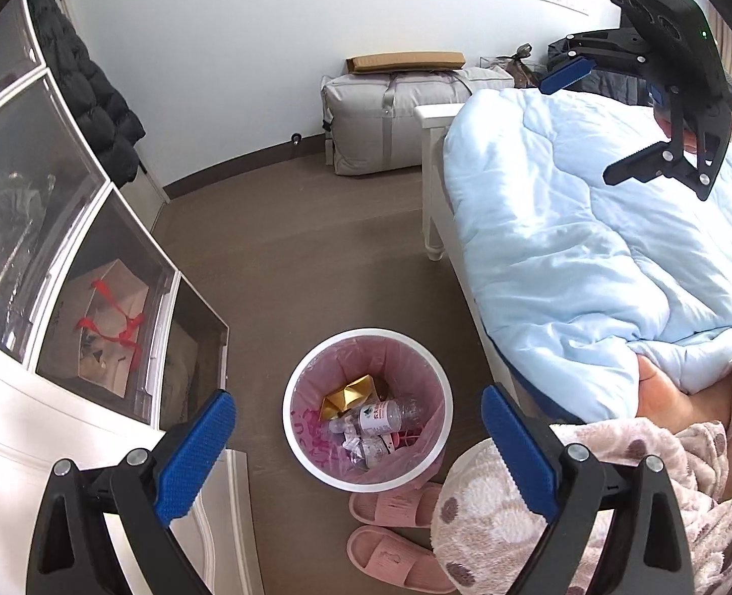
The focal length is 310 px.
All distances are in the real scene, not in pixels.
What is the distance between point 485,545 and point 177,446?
165 millimetres

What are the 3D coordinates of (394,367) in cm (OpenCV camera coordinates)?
(5.1, 12.5, 54.7)

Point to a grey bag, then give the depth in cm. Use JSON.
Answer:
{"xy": [395, 115], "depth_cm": 89.2}

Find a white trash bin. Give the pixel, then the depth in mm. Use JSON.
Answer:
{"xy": [439, 443], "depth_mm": 397}

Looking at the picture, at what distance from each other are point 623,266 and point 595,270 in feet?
0.134

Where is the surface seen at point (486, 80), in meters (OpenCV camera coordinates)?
(0.429, -0.769, 0.839)

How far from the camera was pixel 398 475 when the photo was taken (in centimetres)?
38.5

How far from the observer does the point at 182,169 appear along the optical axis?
4.052 ft

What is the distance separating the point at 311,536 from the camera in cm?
54.7

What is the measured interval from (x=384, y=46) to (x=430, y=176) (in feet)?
2.614

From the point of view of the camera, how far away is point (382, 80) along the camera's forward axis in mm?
854

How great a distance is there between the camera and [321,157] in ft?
4.323

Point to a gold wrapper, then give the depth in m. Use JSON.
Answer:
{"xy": [347, 398], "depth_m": 0.567}

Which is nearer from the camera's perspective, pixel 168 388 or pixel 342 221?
pixel 168 388

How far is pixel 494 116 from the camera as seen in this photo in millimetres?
432

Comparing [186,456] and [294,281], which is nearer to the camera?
[186,456]

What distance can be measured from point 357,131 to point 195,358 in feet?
2.914

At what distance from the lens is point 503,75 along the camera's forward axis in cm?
84.6

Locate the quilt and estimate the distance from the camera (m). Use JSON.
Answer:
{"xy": [592, 251], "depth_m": 0.286}

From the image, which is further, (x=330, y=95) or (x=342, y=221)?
(x=342, y=221)

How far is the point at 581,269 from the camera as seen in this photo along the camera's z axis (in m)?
0.274
